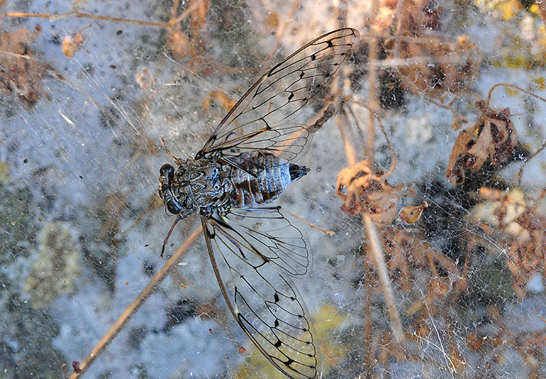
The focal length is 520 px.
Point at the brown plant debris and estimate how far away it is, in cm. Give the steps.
Location: (482, 145)
Edges: (448, 177), (510, 119)
Size in the image = sqrt((510 - 448)**2 + (177 - 119)**2) = 85 px
Real size ~ 1.5 cm
Depth = focal length * real size / size in the image = 520 * 1.5 / 85 = 9.2 cm
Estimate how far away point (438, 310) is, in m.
0.091
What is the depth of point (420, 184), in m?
0.092
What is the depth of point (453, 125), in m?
0.092
